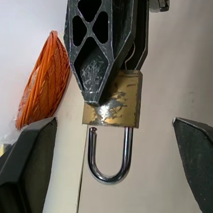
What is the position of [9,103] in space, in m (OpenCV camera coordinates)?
(-0.290, -0.010, 0.603)

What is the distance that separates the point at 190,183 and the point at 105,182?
37 millimetres

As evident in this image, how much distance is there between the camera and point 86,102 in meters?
0.089

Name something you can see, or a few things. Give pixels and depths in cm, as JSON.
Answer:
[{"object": "brass padlock", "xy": [112, 105], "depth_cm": 8.8}]

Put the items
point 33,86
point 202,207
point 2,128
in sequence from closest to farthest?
1. point 202,207
2. point 33,86
3. point 2,128

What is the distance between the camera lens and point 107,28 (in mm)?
87

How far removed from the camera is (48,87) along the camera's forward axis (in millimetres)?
440

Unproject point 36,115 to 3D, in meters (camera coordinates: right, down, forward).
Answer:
(-0.157, 0.019, 0.456)

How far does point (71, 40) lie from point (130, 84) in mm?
32

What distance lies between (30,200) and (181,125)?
0.237 ft

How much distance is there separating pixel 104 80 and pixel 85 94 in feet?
0.034

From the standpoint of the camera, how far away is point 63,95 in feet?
1.552

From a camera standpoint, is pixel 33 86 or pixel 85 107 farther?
pixel 33 86

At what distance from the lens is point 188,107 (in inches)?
5.74

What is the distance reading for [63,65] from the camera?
1.551ft

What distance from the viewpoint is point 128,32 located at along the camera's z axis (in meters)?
0.082

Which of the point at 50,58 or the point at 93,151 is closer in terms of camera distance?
the point at 93,151

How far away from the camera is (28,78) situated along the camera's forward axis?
0.660 m
